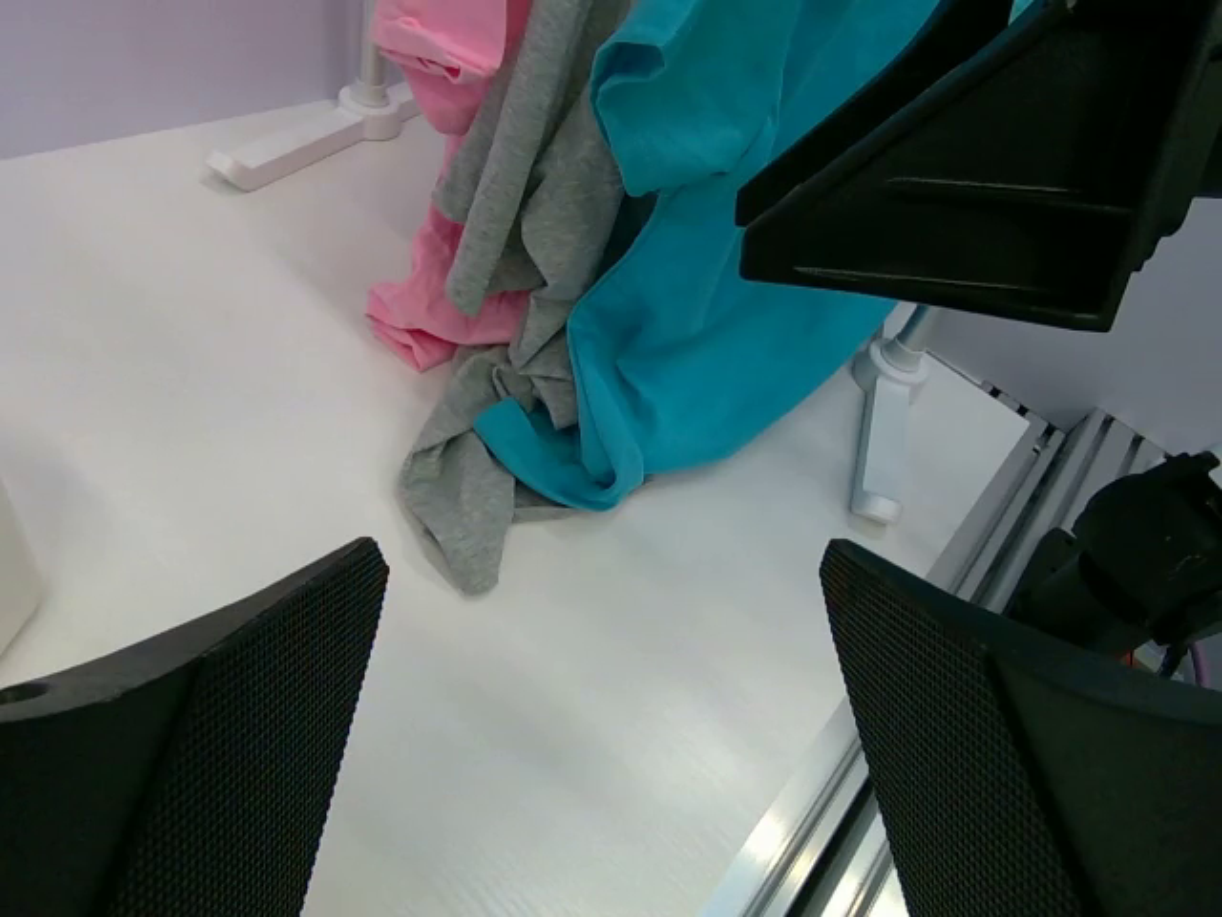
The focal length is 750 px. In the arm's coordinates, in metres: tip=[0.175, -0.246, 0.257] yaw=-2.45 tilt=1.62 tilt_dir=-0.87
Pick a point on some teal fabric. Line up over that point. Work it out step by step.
Teal fabric: pixel (694, 354)
Spot straight below the gripper: (471, 885)
Gap right in the picture ≈ 0.092 m
Gap up in the picture ≈ 0.289 m
Picture right, in the arm's axes = (cos(yaw), sin(yaw)) = (cos(-2.45), sin(-2.45)) = (-0.770, -0.638)
Picture up, in the arm's axes = (-sin(yaw), cos(yaw)) = (0.638, -0.770)
Move = gap right * picture right + gap up * picture up = 0.092 * (-0.770, -0.638) + 0.289 * (0.638, -0.770) = (0.114, -0.281) m
Goal = tip + move = (0.175, -0.246) + (0.114, -0.281) = (0.289, -0.527) m
Length of the move = sqrt(0.114^2 + (-0.281)^2) = 0.303 m
Lined up already (within 0.02 m)? 0.303 >= 0.02, so no
